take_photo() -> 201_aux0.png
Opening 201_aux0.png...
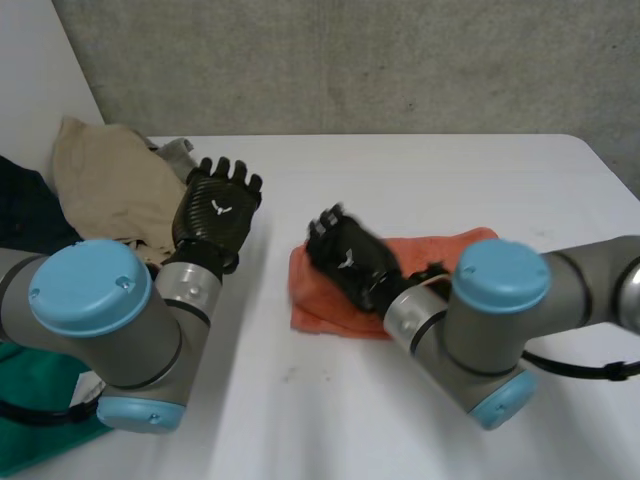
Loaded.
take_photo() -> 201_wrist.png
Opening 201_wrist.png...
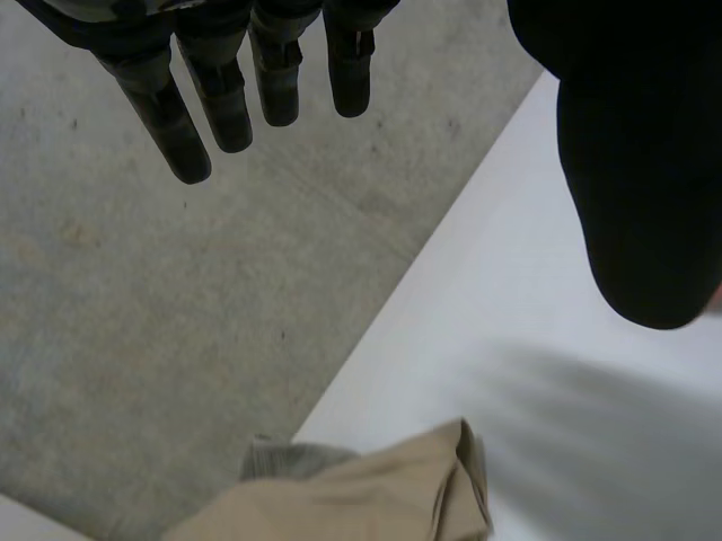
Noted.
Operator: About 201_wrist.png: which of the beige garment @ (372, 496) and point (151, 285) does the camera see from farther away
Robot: point (151, 285)
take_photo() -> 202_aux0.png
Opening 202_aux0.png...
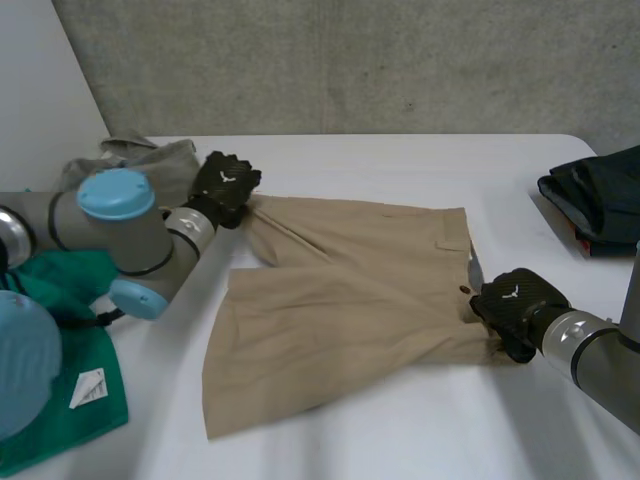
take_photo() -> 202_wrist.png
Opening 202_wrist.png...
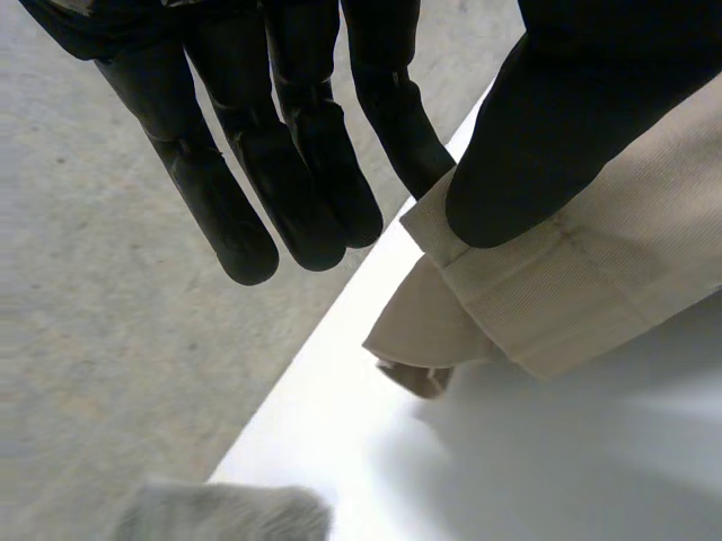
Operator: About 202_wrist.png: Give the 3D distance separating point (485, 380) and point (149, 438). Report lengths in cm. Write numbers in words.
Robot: thirty-nine centimetres
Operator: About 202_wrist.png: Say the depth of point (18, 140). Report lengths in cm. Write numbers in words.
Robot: forty-three centimetres
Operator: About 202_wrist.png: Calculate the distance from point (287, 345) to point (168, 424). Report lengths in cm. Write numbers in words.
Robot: fifteen centimetres
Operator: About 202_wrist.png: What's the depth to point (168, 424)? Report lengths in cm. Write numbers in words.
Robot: forty-six centimetres
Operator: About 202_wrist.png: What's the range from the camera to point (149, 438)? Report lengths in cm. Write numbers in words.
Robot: forty-five centimetres
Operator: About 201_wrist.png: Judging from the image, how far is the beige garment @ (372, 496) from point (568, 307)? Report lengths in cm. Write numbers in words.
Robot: eighteen centimetres
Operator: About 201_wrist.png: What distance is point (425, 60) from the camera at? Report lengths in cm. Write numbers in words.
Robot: seventy centimetres
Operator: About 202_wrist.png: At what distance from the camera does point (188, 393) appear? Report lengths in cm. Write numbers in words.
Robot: forty-seven centimetres
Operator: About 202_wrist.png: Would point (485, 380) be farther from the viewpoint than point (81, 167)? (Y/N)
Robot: N
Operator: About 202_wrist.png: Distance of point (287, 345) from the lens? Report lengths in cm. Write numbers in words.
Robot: fifty-two centimetres
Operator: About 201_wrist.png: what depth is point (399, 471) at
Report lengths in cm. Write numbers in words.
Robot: twenty-seven centimetres
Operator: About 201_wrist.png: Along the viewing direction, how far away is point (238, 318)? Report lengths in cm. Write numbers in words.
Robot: sixty-three centimetres
